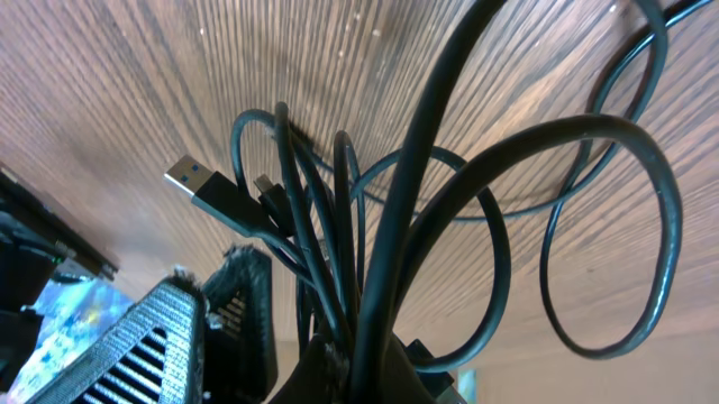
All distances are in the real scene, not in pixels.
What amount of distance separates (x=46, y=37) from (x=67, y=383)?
168 millimetres

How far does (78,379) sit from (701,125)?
275 millimetres

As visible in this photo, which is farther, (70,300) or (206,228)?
(70,300)

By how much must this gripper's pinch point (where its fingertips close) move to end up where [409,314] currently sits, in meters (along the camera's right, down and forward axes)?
(0.073, 0.131, 0.441)

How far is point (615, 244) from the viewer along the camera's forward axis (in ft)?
0.916

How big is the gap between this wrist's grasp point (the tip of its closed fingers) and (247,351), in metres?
0.107

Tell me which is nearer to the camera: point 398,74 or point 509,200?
point 398,74

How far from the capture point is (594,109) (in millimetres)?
169

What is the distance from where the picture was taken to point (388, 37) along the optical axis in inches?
6.13

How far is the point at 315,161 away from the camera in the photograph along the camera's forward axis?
0.237 metres

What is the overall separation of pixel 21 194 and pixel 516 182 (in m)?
0.432

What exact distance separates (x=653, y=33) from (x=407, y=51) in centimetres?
9.4

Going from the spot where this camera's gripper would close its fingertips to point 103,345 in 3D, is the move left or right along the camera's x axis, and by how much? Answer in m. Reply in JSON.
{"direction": "left", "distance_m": 0.082}

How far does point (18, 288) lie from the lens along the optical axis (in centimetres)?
36.4

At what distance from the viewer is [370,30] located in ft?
0.506

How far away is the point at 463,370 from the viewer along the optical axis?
93.1 cm

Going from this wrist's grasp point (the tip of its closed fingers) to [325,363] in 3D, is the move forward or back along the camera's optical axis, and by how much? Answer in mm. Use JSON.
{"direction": "back", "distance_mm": 29}

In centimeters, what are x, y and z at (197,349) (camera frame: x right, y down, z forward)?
(-5.2, 4.7, 11.5)

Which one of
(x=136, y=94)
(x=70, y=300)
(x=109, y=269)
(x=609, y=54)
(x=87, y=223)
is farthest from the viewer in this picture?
(x=70, y=300)

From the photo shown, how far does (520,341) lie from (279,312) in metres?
0.404

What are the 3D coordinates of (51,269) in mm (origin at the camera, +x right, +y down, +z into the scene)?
(-343, 74, 400)

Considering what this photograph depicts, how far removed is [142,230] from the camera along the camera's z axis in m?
0.390

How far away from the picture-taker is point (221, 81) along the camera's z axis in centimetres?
19.1

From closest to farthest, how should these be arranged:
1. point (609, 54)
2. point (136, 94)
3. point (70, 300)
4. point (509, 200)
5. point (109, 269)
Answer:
point (609, 54) → point (136, 94) → point (509, 200) → point (109, 269) → point (70, 300)

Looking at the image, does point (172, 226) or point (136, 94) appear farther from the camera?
point (172, 226)

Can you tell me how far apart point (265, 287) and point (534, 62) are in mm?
160

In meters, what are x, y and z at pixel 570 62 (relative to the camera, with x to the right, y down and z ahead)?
(0.089, -0.060, 0.153)
